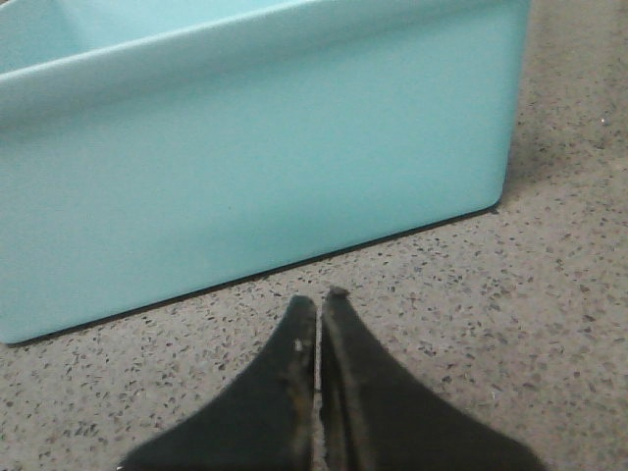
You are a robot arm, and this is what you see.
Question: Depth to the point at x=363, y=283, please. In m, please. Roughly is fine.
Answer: Roughly 0.19 meters from the viewpoint.

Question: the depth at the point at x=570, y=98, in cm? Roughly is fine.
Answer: Roughly 28 centimeters from the viewpoint.

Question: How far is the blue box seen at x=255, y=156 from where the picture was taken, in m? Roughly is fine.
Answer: Roughly 0.16 meters.

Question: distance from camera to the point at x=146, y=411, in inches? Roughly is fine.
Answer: 6 inches, roughly.

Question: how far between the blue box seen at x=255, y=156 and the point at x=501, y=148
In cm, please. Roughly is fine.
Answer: It's about 9 centimeters.

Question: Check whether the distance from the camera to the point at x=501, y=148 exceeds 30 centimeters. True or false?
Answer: false

